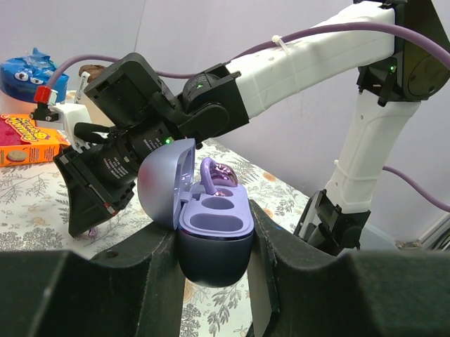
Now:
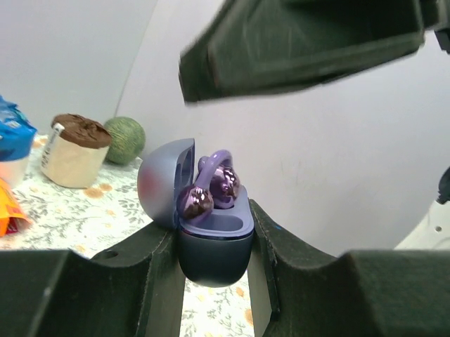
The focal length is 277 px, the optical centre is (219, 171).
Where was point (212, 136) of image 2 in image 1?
hidden
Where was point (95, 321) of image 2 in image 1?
on the gripper
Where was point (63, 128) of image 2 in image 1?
[89, 75]
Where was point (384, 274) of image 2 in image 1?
on the gripper
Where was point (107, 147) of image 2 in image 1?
hidden
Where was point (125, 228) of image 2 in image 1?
hidden
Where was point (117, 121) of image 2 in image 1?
hidden
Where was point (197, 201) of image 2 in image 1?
moved
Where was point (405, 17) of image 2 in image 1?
moved
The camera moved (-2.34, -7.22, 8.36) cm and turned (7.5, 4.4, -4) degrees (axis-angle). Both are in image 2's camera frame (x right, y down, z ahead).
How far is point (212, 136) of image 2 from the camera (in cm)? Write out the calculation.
Match in image 1: hidden, so can't triangulate
Depth ≈ 76.9 cm
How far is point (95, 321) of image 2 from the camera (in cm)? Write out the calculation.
Match in image 1: it moves with the camera, so can't triangulate
Depth ≈ 4.1 cm
